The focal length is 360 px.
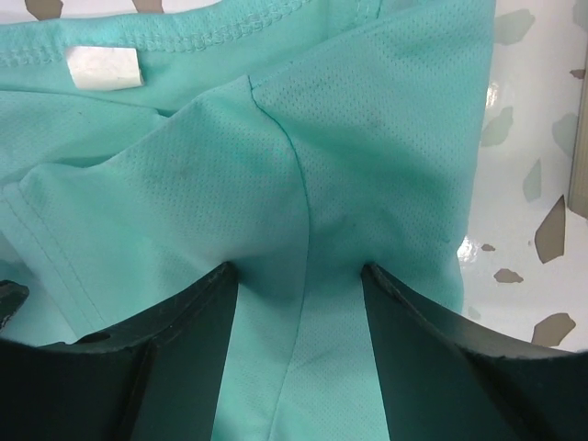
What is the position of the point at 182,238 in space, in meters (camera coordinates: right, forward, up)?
(-0.046, 0.139, -0.005)

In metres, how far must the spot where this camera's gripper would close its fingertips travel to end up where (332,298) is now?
0.019

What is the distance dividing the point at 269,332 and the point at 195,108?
9.7cm

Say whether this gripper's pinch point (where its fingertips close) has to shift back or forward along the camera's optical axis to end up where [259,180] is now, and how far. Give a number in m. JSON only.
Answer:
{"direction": "back", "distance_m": 0.019}

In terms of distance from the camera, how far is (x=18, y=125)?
0.139 metres

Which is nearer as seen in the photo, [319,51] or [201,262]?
[319,51]

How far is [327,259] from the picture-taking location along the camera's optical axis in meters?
0.143

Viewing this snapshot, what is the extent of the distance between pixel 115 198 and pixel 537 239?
164mm

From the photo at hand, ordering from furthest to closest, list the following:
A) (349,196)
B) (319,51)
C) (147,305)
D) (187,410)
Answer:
(147,305)
(349,196)
(319,51)
(187,410)

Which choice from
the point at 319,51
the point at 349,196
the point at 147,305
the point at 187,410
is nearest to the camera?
the point at 187,410

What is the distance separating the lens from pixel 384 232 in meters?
0.135

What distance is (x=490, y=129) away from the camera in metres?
0.128

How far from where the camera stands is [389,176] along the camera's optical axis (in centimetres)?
12.6

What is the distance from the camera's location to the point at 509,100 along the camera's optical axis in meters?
0.125

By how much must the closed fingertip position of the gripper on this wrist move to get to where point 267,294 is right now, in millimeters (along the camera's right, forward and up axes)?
(-13, 3, -11)

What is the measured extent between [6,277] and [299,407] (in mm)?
146

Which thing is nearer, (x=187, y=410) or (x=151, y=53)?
(x=187, y=410)

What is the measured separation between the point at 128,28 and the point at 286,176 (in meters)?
0.077

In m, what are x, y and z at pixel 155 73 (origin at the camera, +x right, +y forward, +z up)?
(-0.054, 0.132, 0.056)

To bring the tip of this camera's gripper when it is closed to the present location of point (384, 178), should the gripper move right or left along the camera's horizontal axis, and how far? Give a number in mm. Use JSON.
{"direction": "right", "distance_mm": 31}

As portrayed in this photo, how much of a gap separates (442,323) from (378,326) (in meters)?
0.036

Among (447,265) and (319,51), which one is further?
(447,265)

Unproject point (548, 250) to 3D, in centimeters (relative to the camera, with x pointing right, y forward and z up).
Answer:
(9.8, 14.1, -1.0)

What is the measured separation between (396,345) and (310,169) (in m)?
0.066

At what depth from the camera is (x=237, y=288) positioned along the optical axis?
0.147 meters

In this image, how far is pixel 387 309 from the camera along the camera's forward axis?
0.106m

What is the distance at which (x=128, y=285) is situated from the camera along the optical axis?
0.156 meters
